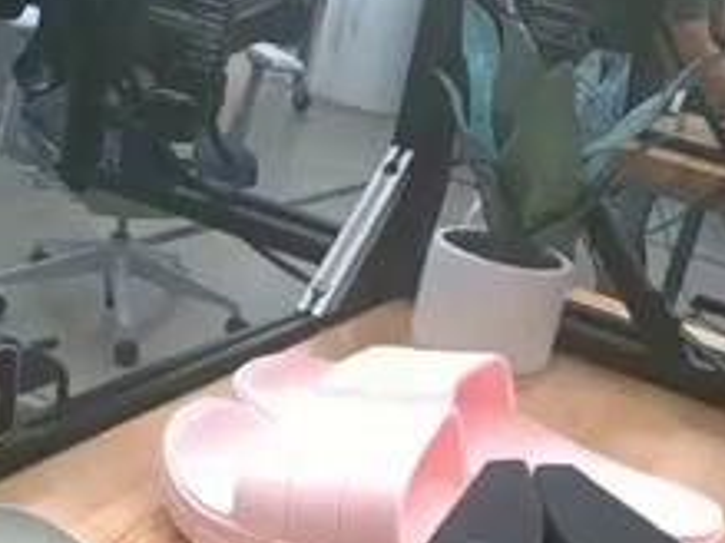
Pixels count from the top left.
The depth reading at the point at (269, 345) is 67.9 cm.
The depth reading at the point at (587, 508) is 9.0 cm.
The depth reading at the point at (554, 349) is 77.9 cm.
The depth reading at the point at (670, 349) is 75.2 cm.
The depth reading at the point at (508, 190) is 69.4 cm.
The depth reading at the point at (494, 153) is 68.7 cm.
